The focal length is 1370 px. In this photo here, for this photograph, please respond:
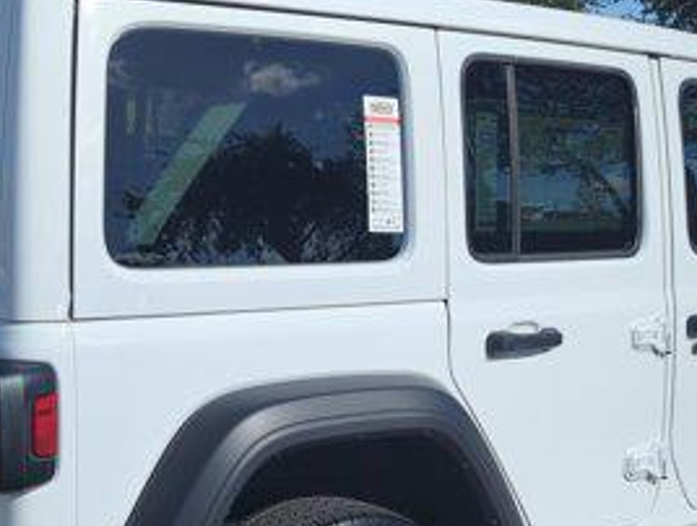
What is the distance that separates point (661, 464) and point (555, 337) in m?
0.66

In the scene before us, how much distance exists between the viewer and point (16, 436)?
2.54 meters

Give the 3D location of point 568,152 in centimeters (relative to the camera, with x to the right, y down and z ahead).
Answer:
(57, -29, 363)

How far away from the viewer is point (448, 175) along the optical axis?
10.8ft

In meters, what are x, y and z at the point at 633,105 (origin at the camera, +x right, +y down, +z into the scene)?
(0.78, -0.43, 3.84)

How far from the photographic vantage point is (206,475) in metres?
2.73

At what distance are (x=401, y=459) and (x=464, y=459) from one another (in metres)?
0.20

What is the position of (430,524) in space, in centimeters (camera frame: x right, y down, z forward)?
(21, 67, 348)

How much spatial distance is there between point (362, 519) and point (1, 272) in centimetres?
95

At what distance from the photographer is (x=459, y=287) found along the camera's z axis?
10.8ft

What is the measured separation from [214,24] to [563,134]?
1.12 meters

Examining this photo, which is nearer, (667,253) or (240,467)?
(240,467)

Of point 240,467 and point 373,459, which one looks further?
point 373,459

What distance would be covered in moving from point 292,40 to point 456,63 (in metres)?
0.48

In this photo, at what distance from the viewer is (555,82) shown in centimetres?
363

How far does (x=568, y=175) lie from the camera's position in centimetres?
363

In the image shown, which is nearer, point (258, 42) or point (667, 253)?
point (258, 42)

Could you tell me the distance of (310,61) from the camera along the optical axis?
122 inches

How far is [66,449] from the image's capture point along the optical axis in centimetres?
263

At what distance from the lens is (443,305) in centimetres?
325

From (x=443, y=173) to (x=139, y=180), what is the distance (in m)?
0.81
